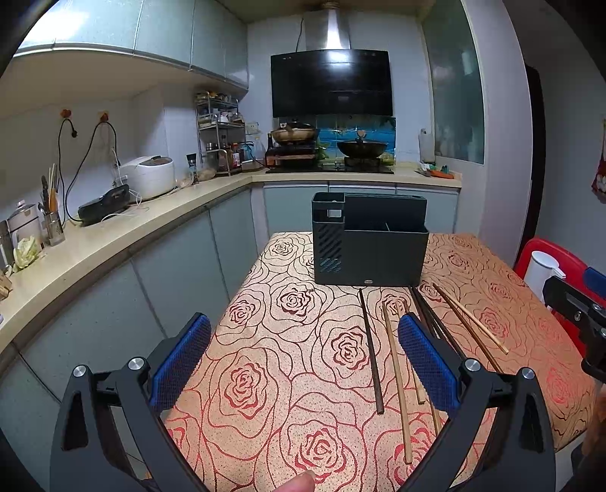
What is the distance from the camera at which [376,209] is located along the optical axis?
1.345 feet

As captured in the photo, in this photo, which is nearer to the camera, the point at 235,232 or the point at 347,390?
the point at 347,390

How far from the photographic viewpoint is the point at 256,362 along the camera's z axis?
0.935ft

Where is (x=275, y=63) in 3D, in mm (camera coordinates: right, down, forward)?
(-199, -1364, 1285)

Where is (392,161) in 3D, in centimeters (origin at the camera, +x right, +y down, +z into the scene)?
(67.1, -67.3, 156.0)

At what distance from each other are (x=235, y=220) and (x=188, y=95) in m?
0.90

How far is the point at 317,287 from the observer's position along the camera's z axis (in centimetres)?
44.5

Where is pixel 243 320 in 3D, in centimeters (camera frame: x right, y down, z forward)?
(-9.7, 11.5, 36.5)

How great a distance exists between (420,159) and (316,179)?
0.91 metres

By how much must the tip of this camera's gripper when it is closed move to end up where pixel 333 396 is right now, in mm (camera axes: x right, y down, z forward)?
(36, 134, 102)

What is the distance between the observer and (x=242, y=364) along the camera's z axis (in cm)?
28.1

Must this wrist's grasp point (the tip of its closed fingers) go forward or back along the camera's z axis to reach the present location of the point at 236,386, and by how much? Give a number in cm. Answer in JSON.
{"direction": "forward", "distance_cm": 11.8}

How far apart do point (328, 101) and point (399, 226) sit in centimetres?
138.0

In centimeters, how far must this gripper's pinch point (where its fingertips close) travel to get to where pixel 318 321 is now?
24.1

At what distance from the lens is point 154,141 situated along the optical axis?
40.85 inches

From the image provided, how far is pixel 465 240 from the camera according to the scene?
0.60 metres

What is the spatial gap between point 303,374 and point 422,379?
22.0cm

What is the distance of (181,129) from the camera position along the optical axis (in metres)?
1.12

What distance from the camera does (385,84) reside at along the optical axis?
4.057 ft

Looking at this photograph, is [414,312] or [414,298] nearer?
[414,312]

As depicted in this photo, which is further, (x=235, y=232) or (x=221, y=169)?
(x=221, y=169)

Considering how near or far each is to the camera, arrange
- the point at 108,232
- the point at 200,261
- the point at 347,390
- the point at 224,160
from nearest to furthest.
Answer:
the point at 347,390 → the point at 108,232 → the point at 200,261 → the point at 224,160

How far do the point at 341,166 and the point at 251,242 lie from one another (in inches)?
28.21

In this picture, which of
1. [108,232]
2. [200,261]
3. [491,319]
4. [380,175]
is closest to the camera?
[491,319]

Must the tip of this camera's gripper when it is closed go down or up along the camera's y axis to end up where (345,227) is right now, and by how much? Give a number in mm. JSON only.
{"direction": "up", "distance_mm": 80}

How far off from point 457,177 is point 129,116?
6.425 feet

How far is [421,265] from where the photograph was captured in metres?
0.40
